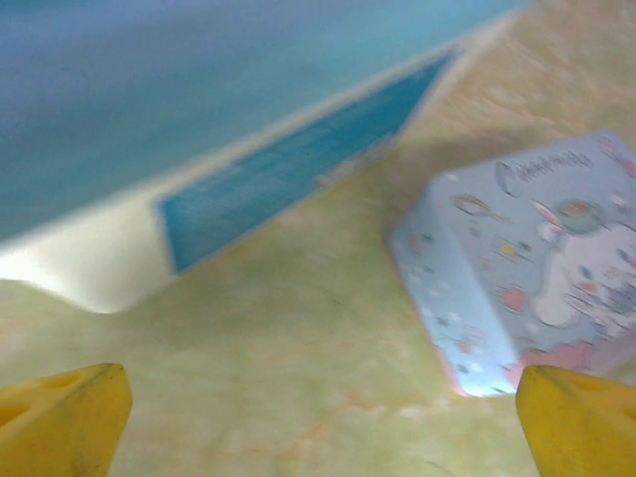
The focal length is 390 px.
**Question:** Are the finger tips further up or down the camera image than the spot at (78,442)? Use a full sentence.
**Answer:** In the camera image, the finger tips appear further up.

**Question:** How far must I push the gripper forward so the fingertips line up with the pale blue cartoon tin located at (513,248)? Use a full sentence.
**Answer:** Depth-wise, along the approach, the pale blue cartoon tin located at (513,248) lies in front of the fingers by 11.9 cm.

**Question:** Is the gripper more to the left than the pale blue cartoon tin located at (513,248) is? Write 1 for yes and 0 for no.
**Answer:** 1

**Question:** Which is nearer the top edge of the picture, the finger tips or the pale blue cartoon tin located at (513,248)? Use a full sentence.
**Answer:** The pale blue cartoon tin located at (513,248) is closer to the top edge than the finger tips.

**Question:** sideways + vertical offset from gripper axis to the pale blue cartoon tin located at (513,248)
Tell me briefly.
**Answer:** Go 10.5 cm right and 3.8 cm down.

